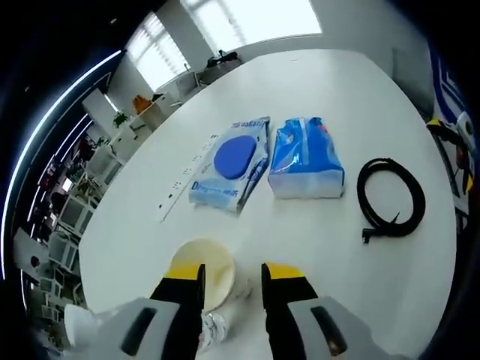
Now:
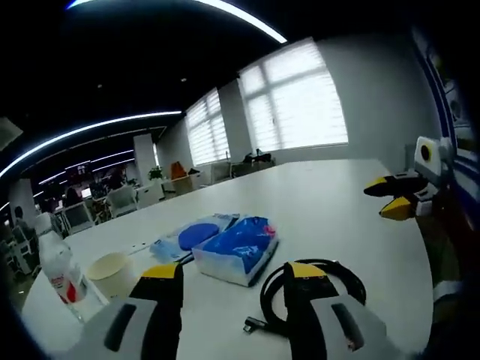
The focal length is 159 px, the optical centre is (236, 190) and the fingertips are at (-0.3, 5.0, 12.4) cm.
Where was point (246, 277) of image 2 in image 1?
[341, 188]
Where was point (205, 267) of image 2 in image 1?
[285, 191]
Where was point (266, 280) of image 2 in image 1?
[357, 184]
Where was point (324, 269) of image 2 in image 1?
[386, 166]
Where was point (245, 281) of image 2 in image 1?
[339, 192]
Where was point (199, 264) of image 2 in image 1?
[277, 190]
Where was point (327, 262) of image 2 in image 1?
[387, 161]
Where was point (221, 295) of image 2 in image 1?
[318, 215]
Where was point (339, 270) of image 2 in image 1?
[396, 166]
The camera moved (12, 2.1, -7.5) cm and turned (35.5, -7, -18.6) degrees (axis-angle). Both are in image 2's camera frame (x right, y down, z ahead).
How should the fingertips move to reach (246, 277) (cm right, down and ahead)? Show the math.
In image 1: (341, 188)
Lens distortion: too large to triangulate
Estimated depth ≈ 19.3 cm
Right of the camera ≈ 1.3 cm
Down from the camera ≈ 12.0 cm
From the fingertips = (right, down, depth) − fingertips = (1.3, 12.0, 19.3) − (-0.3, 5.0, 12.4) = (1.6, 7.0, 6.9) cm
Between the fingers? no
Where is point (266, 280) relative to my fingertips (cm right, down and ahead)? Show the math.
In image 1: (357, 184)
Lens distortion: too large to triangulate
Estimated depth ≈ 17.8 cm
Right of the camera ≈ 3.8 cm
Down from the camera ≈ 11.7 cm
From the fingertips = (right, down, depth) − fingertips = (3.8, 11.7, 17.8) − (-0.3, 5.0, 12.4) = (4.1, 6.7, 5.4) cm
Between the fingers? no
